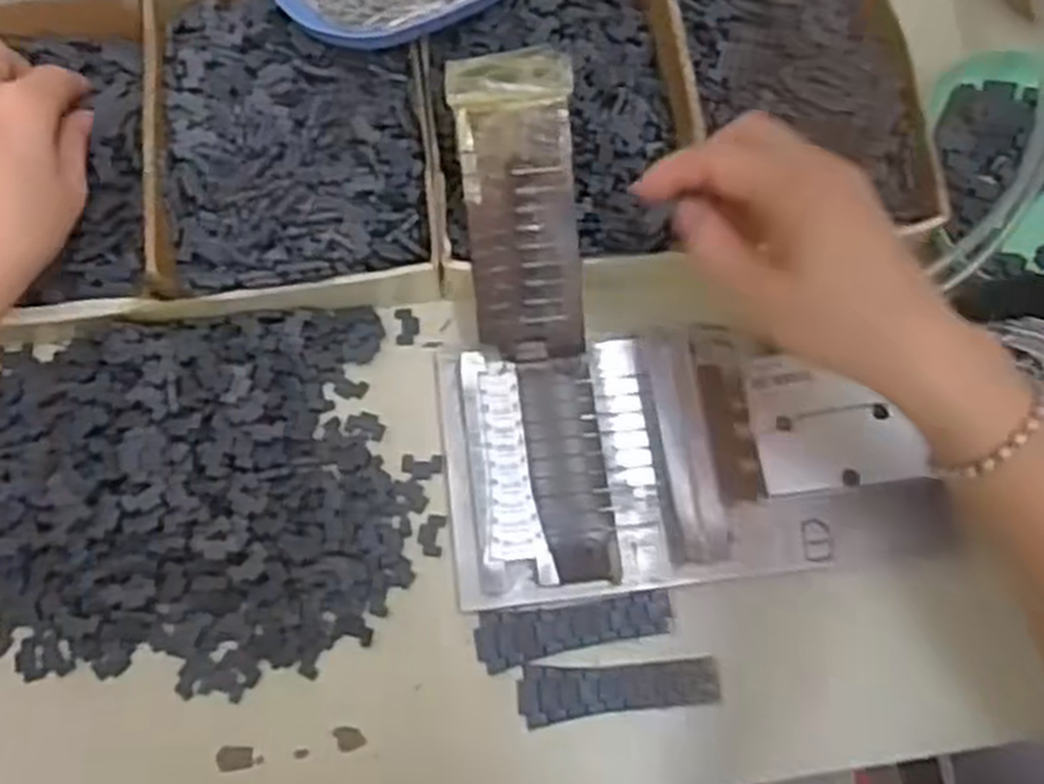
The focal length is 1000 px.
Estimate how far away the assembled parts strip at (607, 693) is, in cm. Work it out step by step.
Opposite edges: (517, 699), (718, 670)
Actual span ≈ 8.8 cm
Span in pixels = √((718 - 517)² + (699 - 670)²) = 203 px
Depth = focal length × actual span / span in pixels = 1000 × 8.8 / 203 = 43.3 cm
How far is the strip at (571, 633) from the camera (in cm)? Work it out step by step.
Opposite edges: (475, 648), (671, 602)
Actual span ≈ 8.8 cm
Span in pixels = √((671 - 475)² + (648 - 602)²) = 201 px
Depth = focal length × actual span / span in pixels = 1000 × 8.8 / 201 = 43.8 cm
